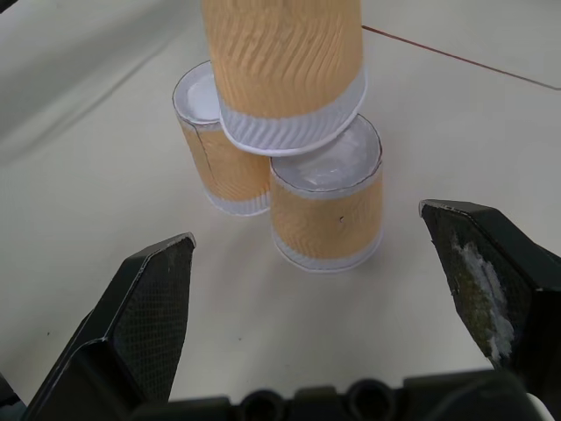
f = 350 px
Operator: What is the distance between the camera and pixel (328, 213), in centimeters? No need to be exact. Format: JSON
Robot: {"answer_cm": 17}
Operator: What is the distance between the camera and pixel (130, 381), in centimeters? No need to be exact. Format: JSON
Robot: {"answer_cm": 6}
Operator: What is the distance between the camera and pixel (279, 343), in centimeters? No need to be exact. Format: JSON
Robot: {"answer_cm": 21}
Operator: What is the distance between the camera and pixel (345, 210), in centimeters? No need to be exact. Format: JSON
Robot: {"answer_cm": 17}
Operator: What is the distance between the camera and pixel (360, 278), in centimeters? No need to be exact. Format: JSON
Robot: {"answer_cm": 22}
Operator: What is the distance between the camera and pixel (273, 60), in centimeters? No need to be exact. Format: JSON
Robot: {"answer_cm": 12}
